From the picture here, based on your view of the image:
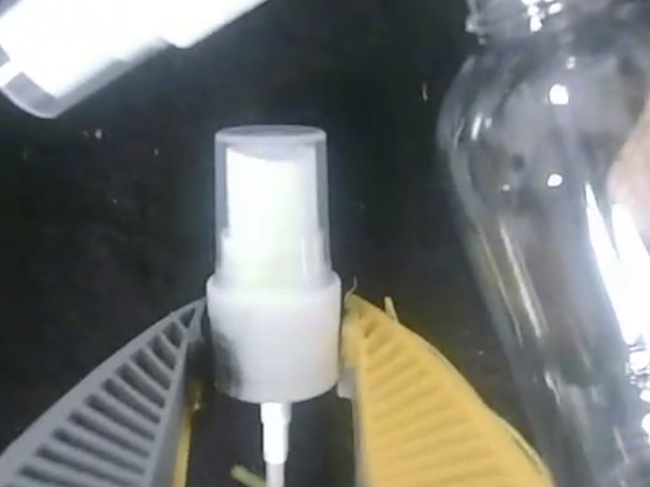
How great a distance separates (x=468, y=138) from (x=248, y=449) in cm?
8.2

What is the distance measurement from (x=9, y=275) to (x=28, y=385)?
0.083 feet

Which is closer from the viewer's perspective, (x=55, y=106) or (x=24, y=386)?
(x=55, y=106)

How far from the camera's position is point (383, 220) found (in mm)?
133

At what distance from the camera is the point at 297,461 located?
0.15 metres

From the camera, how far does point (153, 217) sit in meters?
0.13

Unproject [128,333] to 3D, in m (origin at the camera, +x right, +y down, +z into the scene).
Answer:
(-0.042, 0.019, 0.142)

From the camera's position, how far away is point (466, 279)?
0.448 ft

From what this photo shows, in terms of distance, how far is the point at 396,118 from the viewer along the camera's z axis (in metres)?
0.13

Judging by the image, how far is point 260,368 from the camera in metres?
0.11

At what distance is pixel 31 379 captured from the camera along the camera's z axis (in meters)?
0.15

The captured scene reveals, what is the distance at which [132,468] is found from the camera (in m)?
0.09

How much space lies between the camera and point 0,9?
105 millimetres

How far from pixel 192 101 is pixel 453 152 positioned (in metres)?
0.05

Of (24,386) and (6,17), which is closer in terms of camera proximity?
(6,17)

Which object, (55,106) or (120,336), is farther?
(120,336)

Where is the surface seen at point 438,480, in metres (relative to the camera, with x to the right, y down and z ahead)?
(0.015, 0.031, 0.091)

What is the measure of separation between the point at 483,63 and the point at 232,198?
5.2cm

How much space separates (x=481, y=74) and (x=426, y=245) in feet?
0.11

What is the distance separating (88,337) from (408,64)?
0.284ft

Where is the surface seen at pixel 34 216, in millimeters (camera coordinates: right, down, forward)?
(-59, -6, 135)
